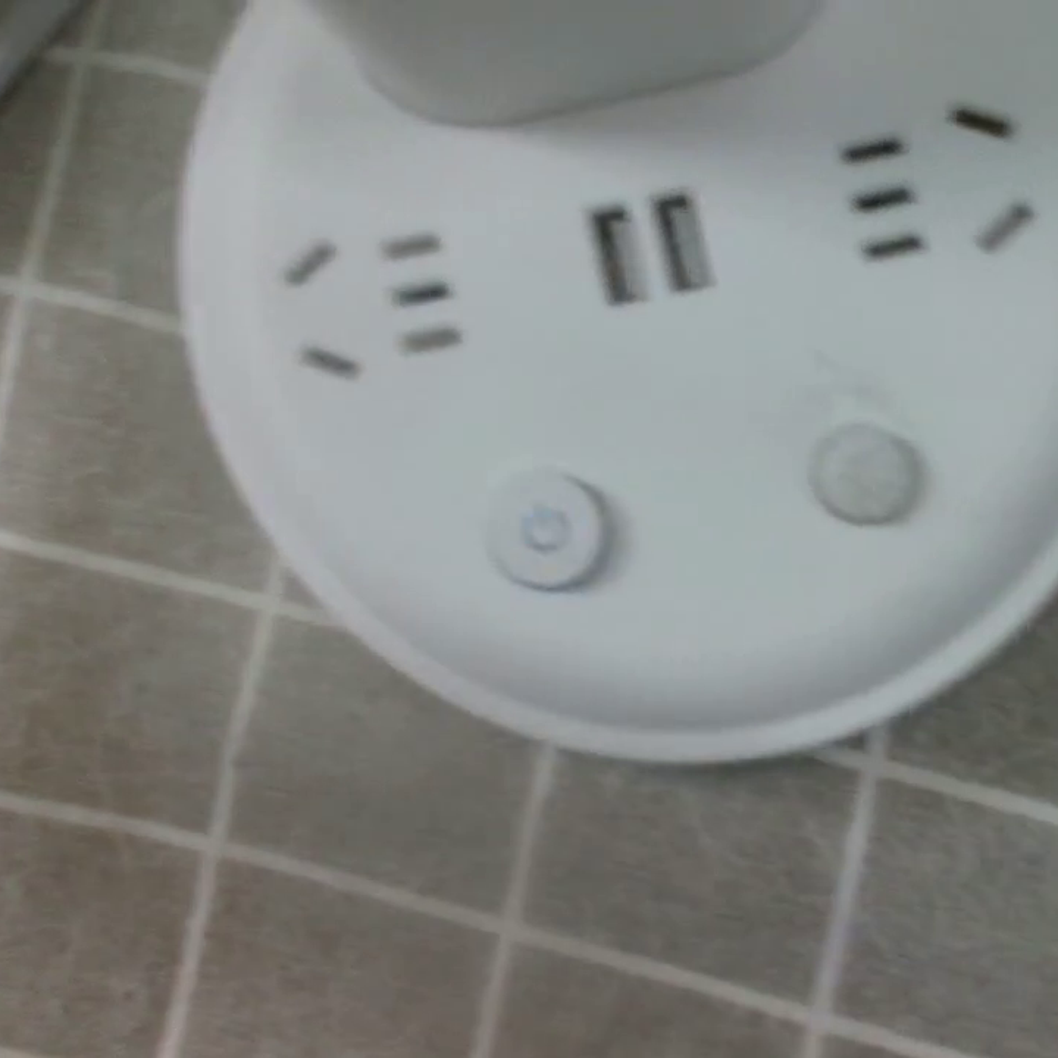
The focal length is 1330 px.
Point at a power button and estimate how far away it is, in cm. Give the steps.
Location: (544, 504)
Edges: (542, 588), (554, 471)
Apparent size = sqrt((554 - 542)^2 + (588 - 471)^2) = 118 px
Actual size: about 1.5 cm
Distance = focal length * actual size / apparent size = 1330 * 1.5 / 118 = 16.9 cm
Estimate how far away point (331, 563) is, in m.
0.18
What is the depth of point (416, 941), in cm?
20.4
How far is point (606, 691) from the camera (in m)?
0.17
